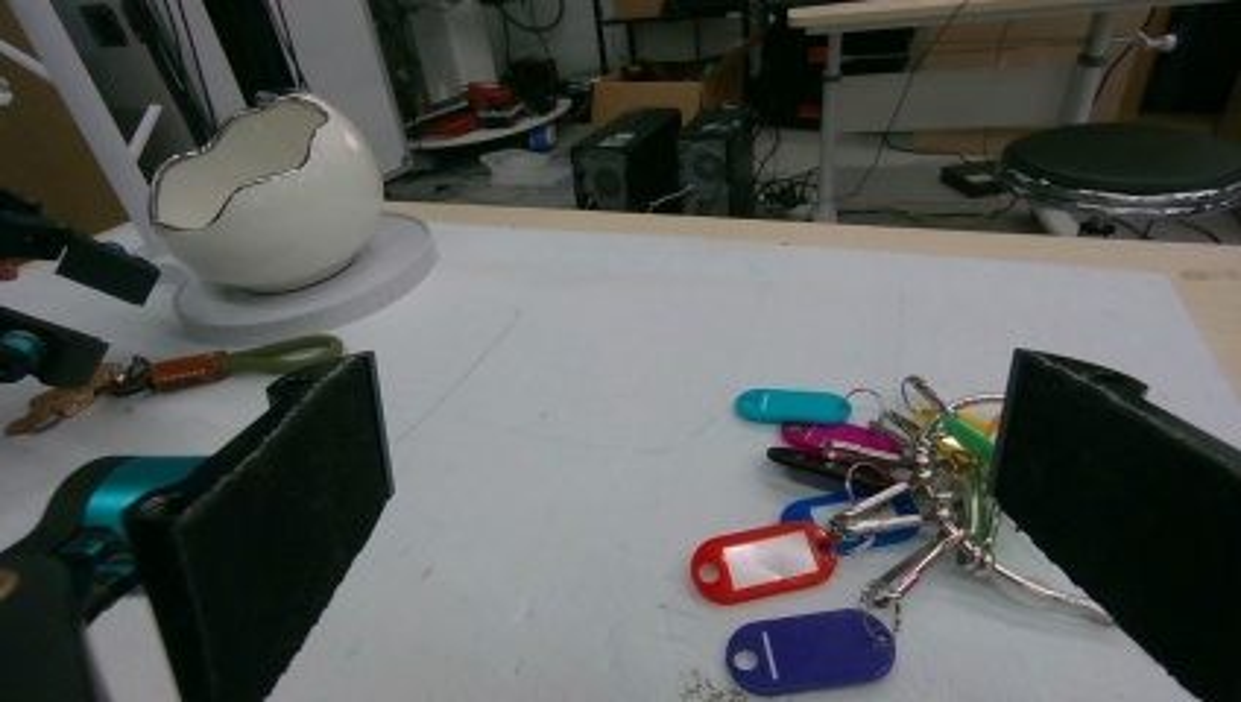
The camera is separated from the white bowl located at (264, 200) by 13.4 inches.
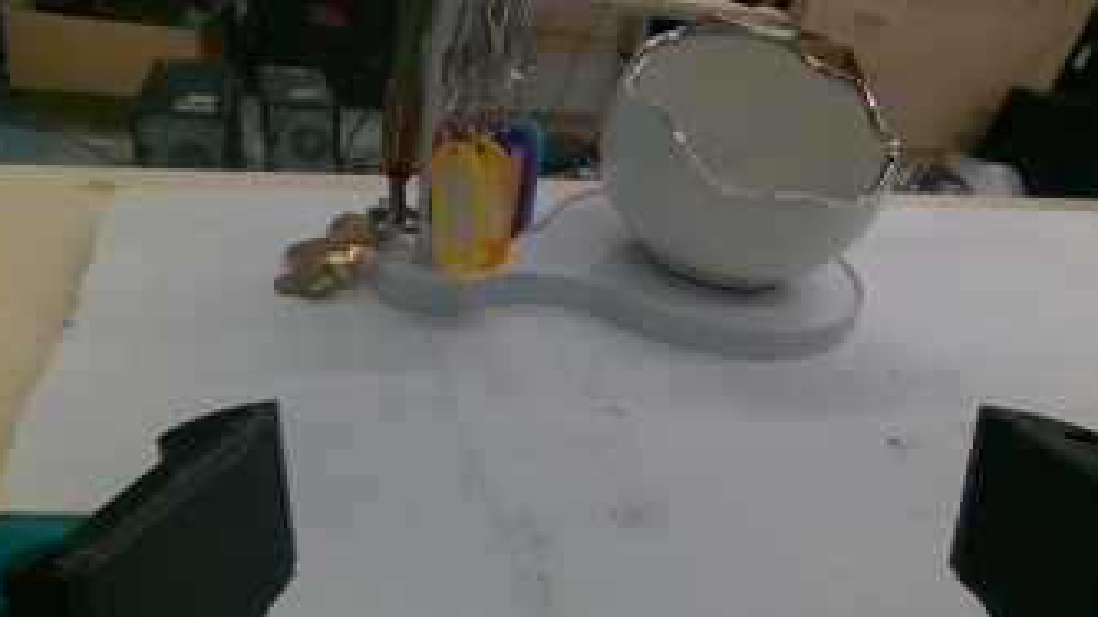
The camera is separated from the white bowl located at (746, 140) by 15.0 inches.
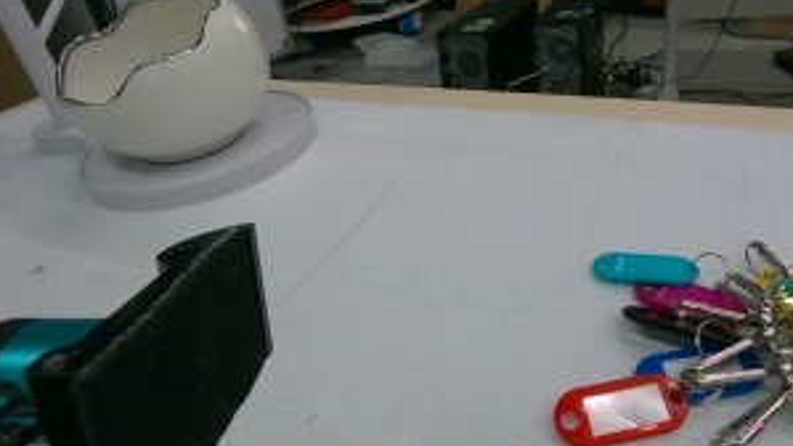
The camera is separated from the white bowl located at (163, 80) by 13.3 inches.
